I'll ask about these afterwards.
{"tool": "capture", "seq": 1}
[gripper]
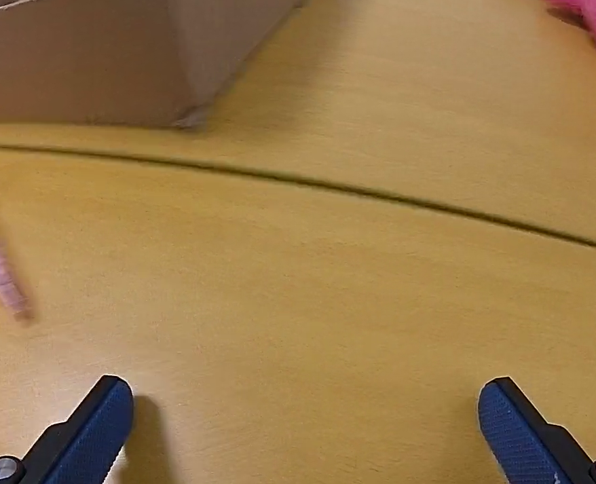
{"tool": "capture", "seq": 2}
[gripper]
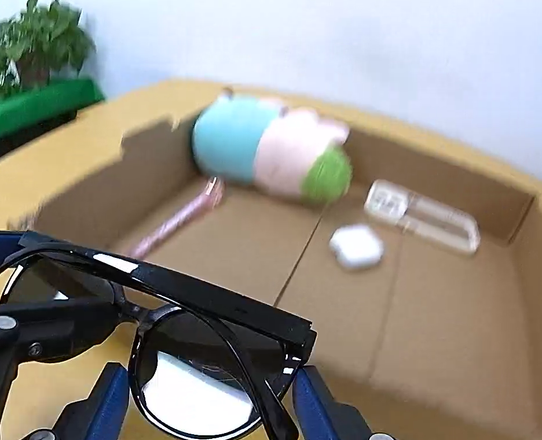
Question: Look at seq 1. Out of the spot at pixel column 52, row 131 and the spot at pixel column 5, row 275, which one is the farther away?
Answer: the spot at pixel column 52, row 131

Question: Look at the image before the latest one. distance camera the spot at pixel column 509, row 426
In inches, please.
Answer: 3.3 inches

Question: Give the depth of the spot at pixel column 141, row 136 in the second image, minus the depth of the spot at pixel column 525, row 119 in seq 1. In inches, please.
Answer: 5.8 inches

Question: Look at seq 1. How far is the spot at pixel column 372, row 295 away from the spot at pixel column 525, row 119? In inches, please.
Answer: 5.5 inches

